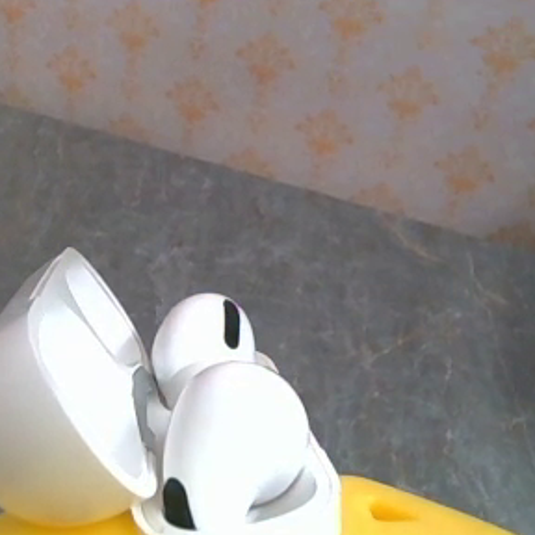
Would moving the white earbud located at (238, 435) a bit to the left, as the camera sees it, bring it sideways closer to the lid located at (45, 415)? Answer in JSON.

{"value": "yes"}

If the arm on the image's right takes whichever of the two is further right, which does it take, the white earbud located at (238, 435) or the lid located at (45, 415)? Answer in JSON.

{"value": "the white earbud"}

